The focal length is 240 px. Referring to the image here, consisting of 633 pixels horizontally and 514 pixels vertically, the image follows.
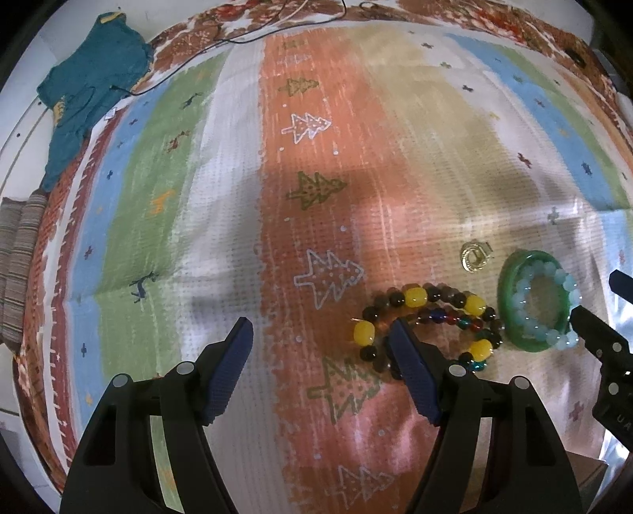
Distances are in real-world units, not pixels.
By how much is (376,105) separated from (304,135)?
75 millimetres

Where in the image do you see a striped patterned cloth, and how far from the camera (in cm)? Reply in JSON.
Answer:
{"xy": [222, 197], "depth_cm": 17.2}

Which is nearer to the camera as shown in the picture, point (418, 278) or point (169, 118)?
point (418, 278)

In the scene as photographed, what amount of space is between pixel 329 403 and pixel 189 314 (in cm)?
10.6

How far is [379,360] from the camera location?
125 millimetres

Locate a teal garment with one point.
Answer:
[91, 91]

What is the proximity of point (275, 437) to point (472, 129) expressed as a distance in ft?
0.921

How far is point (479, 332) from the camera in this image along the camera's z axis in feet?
0.403

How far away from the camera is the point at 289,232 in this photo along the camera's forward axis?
0.155 meters

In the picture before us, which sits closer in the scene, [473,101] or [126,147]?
[473,101]

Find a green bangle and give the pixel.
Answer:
(530, 297)

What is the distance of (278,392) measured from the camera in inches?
4.86

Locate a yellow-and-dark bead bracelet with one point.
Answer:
(431,312)

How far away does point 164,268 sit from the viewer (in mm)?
157

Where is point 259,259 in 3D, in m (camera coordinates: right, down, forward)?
(-0.039, -0.001, 0.151)

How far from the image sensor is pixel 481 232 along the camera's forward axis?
0.139m

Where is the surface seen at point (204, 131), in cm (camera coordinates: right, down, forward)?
(-11.9, -13.3, 20.3)

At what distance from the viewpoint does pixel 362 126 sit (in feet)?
0.587

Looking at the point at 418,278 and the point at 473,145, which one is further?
the point at 473,145

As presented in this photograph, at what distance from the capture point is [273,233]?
15.6 centimetres

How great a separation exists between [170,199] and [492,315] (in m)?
0.262
